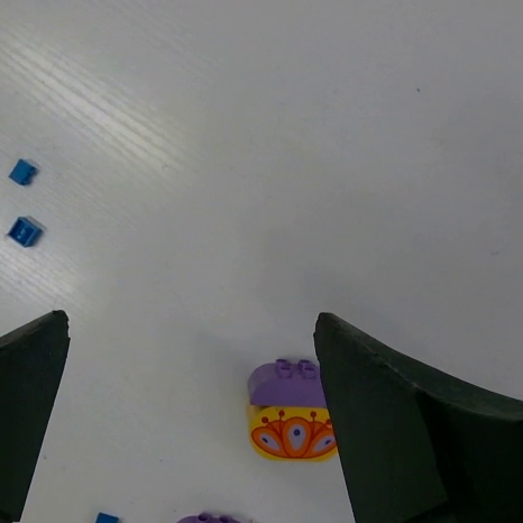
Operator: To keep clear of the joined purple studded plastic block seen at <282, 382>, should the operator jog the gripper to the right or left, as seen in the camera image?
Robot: left
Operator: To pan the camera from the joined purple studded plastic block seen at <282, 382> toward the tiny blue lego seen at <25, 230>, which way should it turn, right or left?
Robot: left
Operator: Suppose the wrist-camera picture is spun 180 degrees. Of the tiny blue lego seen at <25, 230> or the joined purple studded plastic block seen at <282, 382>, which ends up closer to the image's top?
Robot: the joined purple studded plastic block
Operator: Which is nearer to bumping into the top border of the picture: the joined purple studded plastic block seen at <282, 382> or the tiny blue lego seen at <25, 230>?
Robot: the tiny blue lego
